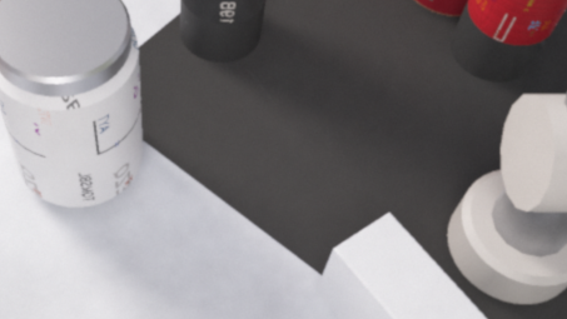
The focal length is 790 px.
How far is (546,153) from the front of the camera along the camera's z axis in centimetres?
39.9

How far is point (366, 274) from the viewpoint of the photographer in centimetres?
42.7

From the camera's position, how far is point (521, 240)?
0.467m

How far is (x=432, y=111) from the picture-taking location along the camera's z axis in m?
0.569

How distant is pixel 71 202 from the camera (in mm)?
478

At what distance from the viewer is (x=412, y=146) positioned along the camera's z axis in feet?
1.803

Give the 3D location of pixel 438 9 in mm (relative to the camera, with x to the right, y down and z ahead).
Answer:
(115, -112, 613)

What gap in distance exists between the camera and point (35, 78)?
0.385 m

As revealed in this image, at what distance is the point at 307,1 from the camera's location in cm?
61.2

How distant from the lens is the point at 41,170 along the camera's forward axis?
1.483 ft

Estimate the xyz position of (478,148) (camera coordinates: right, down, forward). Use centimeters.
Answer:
(13.2, -0.7, 55.6)
